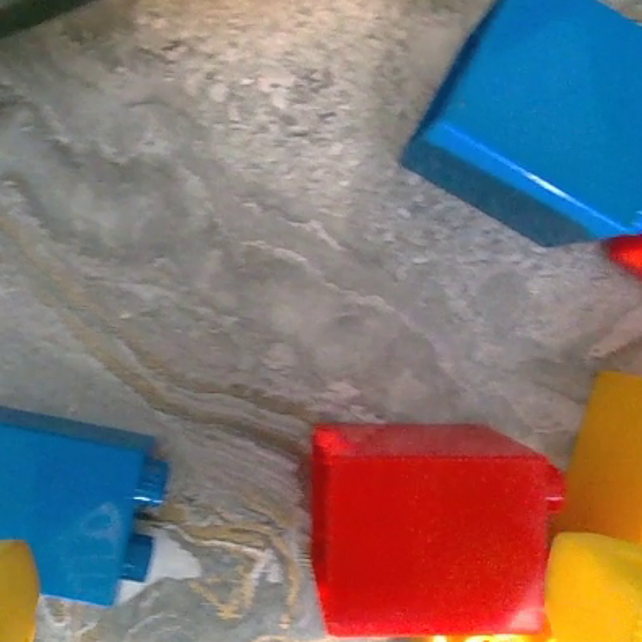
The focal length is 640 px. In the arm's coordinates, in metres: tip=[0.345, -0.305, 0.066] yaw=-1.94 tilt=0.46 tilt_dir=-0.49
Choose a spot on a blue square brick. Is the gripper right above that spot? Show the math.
Blue square brick: pixel (561, 112)
Where the gripper would land: (276, 494)
Error right in the picture ≈ 0.047 m
Error up in the picture ≈ 0.072 m
Picture right, in the arm's axes = (cos(yaw), sin(yaw)) = (cos(-1.94), sin(-1.94)) = (-0.361, -0.933)
Picture up, in the arm's axes = (-sin(yaw), cos(yaw)) = (0.933, -0.361)
Move = error right · picture right + error up · picture up = 0.047 · (-0.361, -0.933) + 0.072 · (0.933, -0.361) = (0.050, -0.070) m
Goal = tip + move = (0.345, -0.305) + (0.050, -0.070) = (0.395, -0.375) m
Length of the move = √(0.050² + (-0.070)²) = 0.086 m
Lined up (within 0.02 m)? 0.086 ≥ 0.02, so no
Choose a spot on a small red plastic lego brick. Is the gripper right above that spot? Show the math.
Small red plastic lego brick: pixel (428, 514)
Where the gripper would land: (276, 494)
Error right in the picture ≈ 0.024 m
Error up in the picture ≈ 0.004 m
Picture right, in the arm's axes = (cos(yaw), sin(yaw)) = (cos(-1.94), sin(-1.94)) = (-0.361, -0.933)
Picture up, in the arm's axes = (-sin(yaw), cos(yaw)) = (0.933, -0.361)
Move = error right · picture right + error up · picture up = 0.024 · (-0.361, -0.933) + 0.004 · (0.933, -0.361) = (-0.005, -0.024) m
Goal = tip + move = (0.345, -0.305) + (-0.005, -0.024) = (0.340, -0.329) m
Length of the move = √((-0.005)² + (-0.024)²) = 0.025 m
Lined up (within 0.02 m)? 0.025 ≥ 0.02, so no
